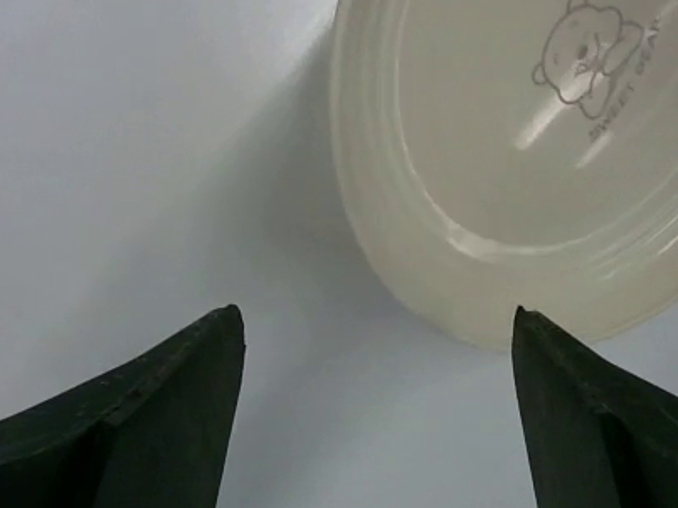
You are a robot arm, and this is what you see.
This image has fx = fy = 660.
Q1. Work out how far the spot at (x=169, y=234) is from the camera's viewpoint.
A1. Approximately 31.8 centimetres

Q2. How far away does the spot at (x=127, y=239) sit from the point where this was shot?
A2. Approximately 31.7 centimetres

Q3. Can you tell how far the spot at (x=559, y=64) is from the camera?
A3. Approximately 20.1 centimetres

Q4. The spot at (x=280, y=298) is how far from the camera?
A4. Approximately 32.7 centimetres

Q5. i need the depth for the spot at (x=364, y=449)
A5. Approximately 34.4 centimetres

